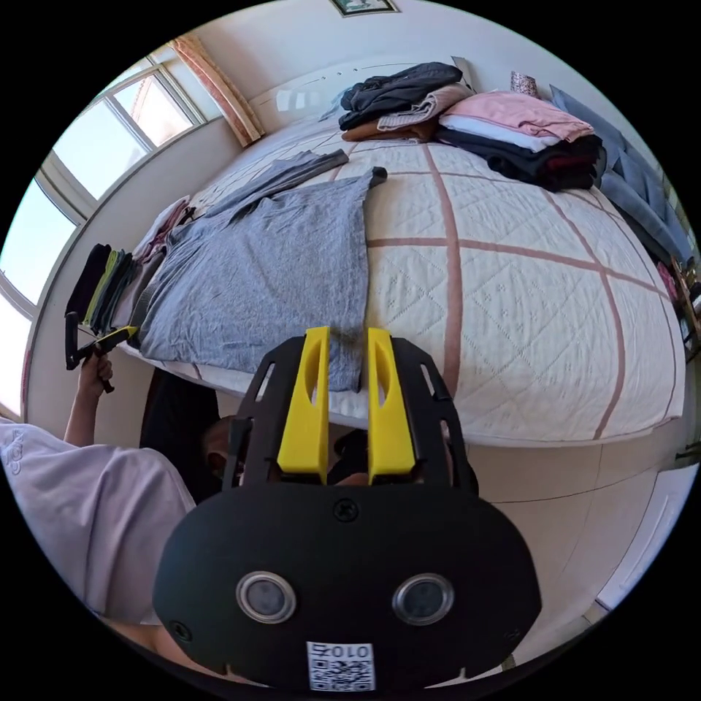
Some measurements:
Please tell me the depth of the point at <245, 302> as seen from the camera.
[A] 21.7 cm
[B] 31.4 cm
[A]
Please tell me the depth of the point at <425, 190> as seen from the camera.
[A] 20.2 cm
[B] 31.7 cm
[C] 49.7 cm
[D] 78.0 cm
[A]
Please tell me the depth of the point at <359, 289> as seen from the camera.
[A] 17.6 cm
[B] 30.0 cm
[A]
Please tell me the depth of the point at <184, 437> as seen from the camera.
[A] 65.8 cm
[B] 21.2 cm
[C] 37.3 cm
[C]
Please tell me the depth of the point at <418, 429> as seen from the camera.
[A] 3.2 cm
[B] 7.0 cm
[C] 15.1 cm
[B]
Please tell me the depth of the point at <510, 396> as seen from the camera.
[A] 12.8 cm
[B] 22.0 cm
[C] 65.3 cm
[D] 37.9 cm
[A]
